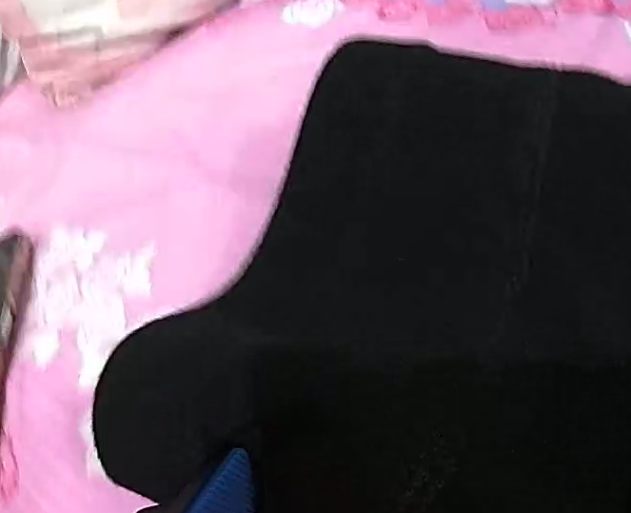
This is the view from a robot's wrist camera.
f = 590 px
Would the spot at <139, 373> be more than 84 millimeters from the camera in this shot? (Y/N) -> Y
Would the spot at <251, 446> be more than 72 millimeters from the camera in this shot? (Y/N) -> Y
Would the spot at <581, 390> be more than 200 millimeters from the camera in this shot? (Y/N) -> N
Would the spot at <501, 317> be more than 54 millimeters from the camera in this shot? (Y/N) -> Y
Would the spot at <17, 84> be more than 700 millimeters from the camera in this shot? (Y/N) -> N
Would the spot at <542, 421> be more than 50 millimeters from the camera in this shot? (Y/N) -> Y
